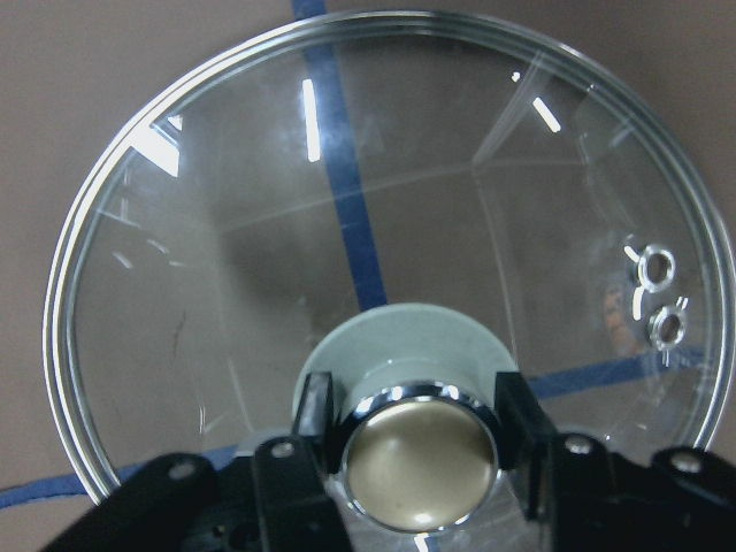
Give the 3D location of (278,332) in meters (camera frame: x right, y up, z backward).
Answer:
(-0.036, -0.022, -0.197)

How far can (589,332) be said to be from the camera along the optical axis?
204 mm

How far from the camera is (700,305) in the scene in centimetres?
20.3

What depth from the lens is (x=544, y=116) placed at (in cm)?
18.2

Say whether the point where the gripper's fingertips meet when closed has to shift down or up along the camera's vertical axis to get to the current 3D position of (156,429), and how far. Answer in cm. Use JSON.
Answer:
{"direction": "down", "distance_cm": 2.0}

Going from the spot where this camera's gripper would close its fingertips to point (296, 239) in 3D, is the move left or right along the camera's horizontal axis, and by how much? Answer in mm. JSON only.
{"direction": "left", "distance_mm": 40}

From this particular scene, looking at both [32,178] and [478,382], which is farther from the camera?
[32,178]

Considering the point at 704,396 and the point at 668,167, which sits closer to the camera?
the point at 668,167

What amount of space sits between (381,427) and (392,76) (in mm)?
111

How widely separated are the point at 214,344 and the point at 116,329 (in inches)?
1.37

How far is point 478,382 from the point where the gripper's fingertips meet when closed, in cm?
2.0

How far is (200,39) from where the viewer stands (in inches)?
6.73

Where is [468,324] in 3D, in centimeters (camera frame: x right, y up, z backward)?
(2.8, -1.6, -16.5)

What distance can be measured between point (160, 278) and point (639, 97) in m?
0.18

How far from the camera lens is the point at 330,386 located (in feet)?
0.48

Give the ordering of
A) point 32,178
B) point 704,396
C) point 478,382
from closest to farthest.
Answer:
point 478,382
point 32,178
point 704,396

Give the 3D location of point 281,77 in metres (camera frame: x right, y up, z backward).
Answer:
(-0.031, 0.064, -0.174)

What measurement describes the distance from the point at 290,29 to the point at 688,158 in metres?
0.14

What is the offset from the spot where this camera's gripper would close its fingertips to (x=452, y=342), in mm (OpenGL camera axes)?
(11, 18, 0)

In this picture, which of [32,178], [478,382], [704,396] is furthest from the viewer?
[704,396]

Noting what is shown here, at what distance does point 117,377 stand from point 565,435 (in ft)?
0.52

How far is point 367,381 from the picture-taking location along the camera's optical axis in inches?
5.77

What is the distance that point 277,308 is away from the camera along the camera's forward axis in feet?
0.64

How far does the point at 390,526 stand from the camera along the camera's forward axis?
0.462 ft

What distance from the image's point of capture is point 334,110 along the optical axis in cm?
17.8

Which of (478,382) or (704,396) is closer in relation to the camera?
(478,382)

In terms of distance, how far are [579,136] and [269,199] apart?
0.355ft
